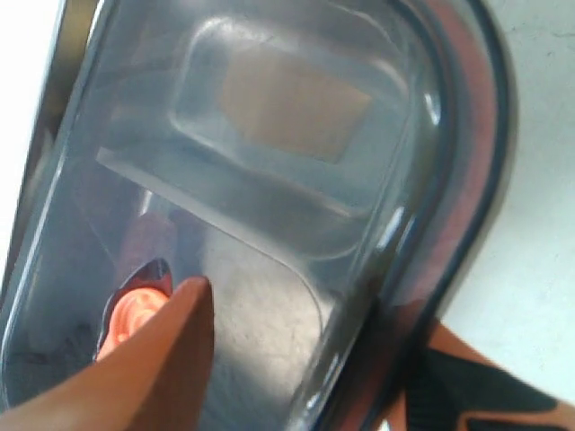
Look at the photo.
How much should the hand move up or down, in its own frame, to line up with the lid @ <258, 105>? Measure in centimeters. Move the gripper 4.0cm up.
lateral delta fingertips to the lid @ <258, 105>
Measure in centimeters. My estimate is 1.4cm left.
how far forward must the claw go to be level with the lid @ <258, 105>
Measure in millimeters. About 96mm, forward only.
